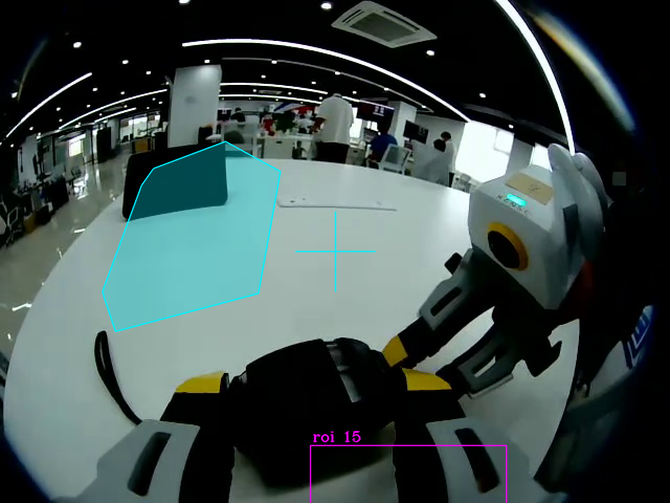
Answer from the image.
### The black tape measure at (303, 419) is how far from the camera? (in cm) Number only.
6

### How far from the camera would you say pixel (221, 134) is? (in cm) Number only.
235

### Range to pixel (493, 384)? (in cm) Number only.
9

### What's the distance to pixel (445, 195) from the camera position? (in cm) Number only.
95

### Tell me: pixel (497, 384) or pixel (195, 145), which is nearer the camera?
pixel (497, 384)

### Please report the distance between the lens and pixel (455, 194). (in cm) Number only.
112

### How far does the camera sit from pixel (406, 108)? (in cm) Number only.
471

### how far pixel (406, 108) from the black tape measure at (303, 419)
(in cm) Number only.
678

